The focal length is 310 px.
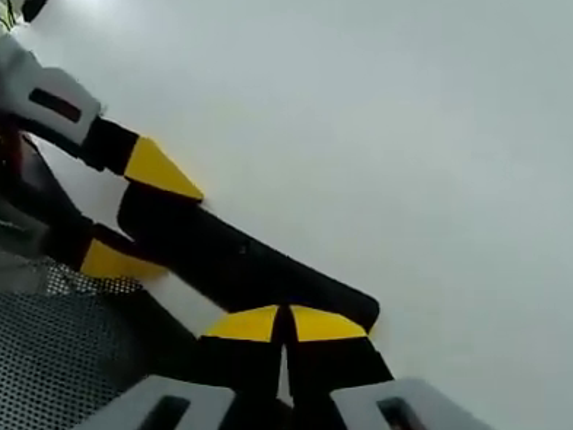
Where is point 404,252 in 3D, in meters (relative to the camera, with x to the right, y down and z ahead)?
(0.054, 0.019, 0.135)

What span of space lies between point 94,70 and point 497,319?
35.3 cm

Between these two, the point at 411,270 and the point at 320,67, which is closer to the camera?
the point at 411,270

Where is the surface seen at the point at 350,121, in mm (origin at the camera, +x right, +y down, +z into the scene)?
(33, -47, 150)

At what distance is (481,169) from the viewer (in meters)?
0.129

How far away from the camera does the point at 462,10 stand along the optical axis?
139 millimetres

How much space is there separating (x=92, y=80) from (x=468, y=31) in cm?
30.3

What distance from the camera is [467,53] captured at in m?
0.136

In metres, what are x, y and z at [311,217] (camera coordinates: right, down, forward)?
(0.012, 0.002, 0.150)

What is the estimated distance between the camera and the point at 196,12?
197mm

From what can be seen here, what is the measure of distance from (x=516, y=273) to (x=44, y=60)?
0.504 m

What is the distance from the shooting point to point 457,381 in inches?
4.66

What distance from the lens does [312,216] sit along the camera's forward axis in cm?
15.0

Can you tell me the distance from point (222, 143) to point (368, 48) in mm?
102

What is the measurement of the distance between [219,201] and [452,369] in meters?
0.150

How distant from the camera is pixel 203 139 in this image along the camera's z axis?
0.573 feet

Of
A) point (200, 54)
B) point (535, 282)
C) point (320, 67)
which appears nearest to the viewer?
point (535, 282)

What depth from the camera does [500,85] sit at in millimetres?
129

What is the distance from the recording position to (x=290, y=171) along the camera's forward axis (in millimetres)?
157

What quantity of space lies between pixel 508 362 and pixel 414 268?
7.6 centimetres

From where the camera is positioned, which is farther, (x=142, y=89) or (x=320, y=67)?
(x=142, y=89)

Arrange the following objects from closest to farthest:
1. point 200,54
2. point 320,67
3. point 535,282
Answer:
point 535,282
point 320,67
point 200,54

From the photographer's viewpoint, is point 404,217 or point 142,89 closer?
point 404,217
